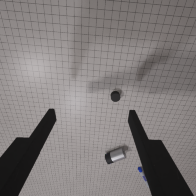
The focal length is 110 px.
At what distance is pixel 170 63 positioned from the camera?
202mm

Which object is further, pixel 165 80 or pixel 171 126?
pixel 171 126

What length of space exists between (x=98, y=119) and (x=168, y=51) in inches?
7.37

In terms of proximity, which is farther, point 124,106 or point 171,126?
point 171,126

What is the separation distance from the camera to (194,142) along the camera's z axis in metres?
0.28

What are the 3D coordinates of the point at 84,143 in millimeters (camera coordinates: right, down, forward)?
(-34, 119, 301)

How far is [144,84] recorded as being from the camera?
22.1 cm

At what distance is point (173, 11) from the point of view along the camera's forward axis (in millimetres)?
168

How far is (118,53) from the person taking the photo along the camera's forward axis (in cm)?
19.7

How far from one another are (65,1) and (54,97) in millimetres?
162

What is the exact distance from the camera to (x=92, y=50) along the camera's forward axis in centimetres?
19.6

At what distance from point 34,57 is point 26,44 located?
2.3 cm

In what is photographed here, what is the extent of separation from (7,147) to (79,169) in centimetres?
21.3

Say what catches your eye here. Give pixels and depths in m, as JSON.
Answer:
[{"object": "battery", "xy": [115, 156], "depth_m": 0.286}, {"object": "pen", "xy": [143, 175], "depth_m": 0.340}, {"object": "cap", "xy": [115, 96], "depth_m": 0.221}]

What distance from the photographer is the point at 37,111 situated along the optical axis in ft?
0.85

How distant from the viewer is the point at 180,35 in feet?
0.60

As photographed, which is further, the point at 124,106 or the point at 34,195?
the point at 34,195

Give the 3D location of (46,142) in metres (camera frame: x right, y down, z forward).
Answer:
(-0.137, 0.117, 0.304)
